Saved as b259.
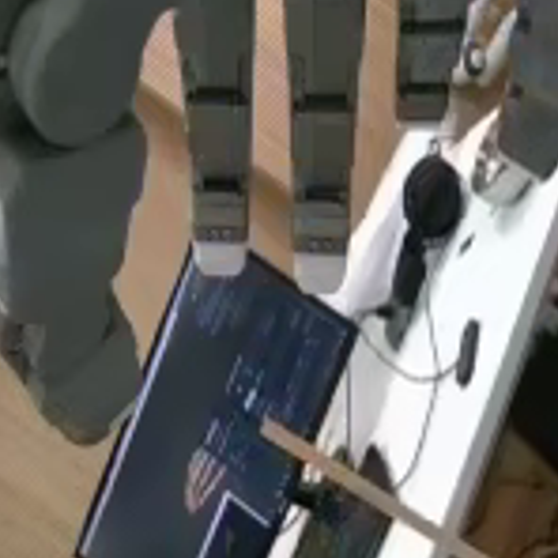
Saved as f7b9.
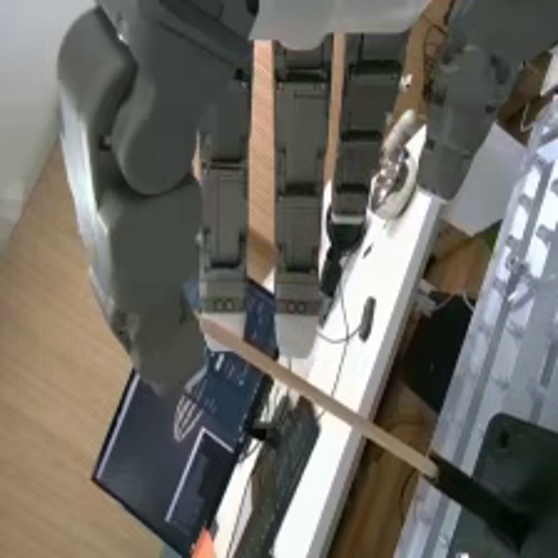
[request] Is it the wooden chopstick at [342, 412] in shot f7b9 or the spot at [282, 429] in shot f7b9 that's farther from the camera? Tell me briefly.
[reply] The spot at [282, 429] in shot f7b9, I'd say.
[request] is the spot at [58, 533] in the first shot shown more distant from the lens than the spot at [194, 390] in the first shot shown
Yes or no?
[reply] Yes
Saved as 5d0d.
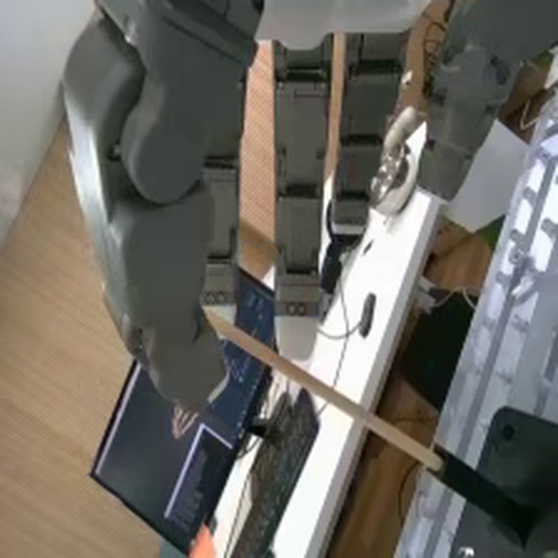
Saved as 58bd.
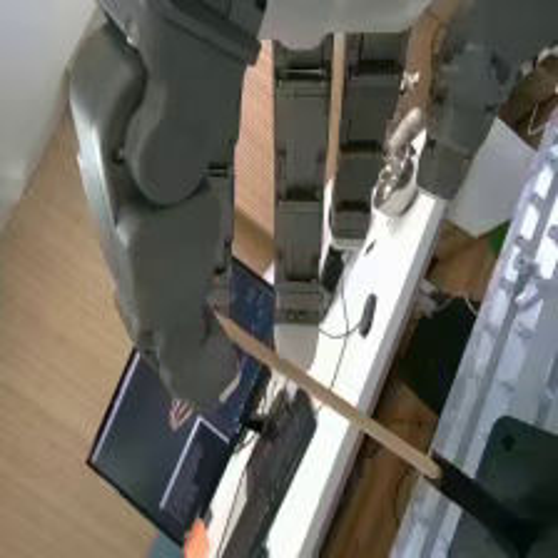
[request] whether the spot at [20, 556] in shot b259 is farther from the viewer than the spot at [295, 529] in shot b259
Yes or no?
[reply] Yes
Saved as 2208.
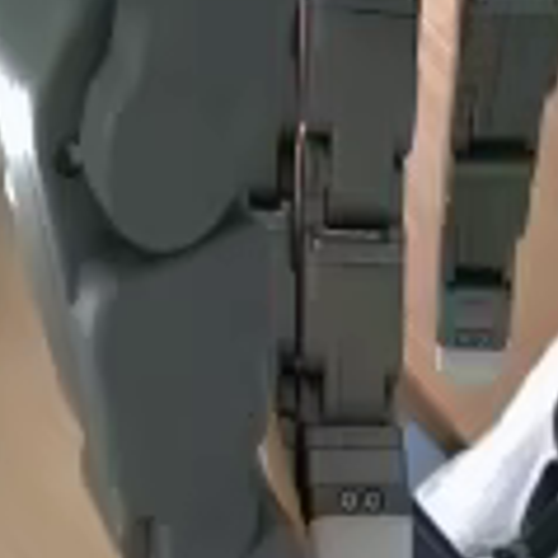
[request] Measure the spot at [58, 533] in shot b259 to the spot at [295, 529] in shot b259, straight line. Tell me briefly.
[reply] I'd say 1.979 m.
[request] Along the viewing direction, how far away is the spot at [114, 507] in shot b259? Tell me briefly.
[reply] About 0.962 m.
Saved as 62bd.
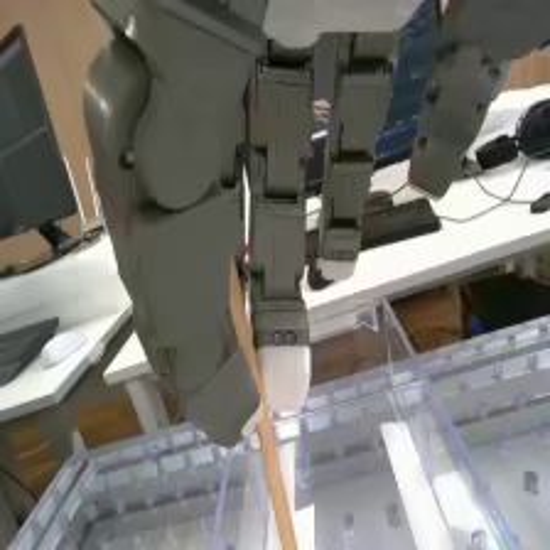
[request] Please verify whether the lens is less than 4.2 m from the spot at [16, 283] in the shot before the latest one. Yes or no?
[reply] Yes
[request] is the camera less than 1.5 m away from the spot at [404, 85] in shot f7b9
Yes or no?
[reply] No
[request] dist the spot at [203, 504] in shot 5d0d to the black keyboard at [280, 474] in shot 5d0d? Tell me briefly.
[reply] roughly 0.280 m
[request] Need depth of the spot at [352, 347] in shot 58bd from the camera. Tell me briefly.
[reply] 0.617 m, roughly.
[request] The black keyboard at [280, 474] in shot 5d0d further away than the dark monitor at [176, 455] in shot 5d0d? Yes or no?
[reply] No
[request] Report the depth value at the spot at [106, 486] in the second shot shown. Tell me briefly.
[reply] About 0.869 m from the camera.
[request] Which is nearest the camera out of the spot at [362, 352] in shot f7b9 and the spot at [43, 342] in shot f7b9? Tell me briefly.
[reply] The spot at [362, 352] in shot f7b9, it seems.
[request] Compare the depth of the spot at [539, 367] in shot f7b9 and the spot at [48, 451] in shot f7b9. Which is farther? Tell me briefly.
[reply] It's the spot at [48, 451] in shot f7b9.
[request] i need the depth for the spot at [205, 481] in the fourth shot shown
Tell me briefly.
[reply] It's roughly 0.846 m from the lens.
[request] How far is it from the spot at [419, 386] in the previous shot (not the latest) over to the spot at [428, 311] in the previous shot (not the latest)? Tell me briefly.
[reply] It comes to 0.220 m.
